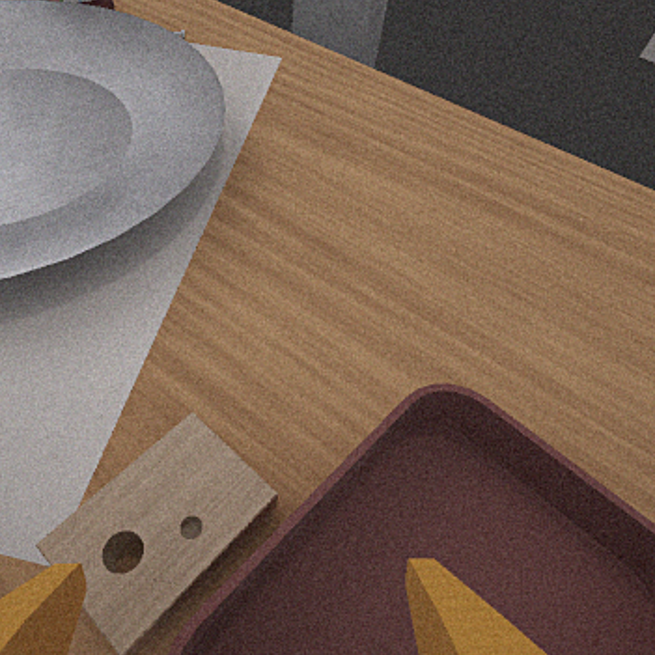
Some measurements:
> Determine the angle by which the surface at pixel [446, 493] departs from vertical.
Around 90°.
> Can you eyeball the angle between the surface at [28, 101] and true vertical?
Around 90°.
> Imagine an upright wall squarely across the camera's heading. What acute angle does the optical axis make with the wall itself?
Around 37°.
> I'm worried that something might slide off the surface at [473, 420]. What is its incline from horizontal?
Around 90°.
